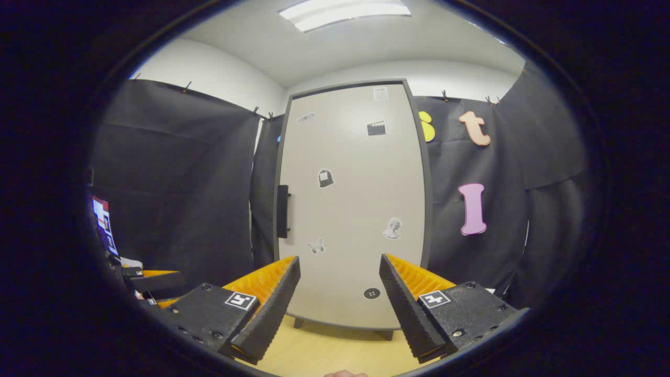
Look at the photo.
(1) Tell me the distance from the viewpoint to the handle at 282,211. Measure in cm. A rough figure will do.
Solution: 41 cm
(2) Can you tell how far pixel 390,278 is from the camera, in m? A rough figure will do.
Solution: 0.11 m
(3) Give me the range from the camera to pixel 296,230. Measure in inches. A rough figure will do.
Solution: 16 in
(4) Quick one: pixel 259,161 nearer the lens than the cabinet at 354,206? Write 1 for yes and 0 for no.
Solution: 0
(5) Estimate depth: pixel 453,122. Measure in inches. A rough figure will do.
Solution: 28 in
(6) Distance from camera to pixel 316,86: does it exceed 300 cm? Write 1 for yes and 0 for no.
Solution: 0
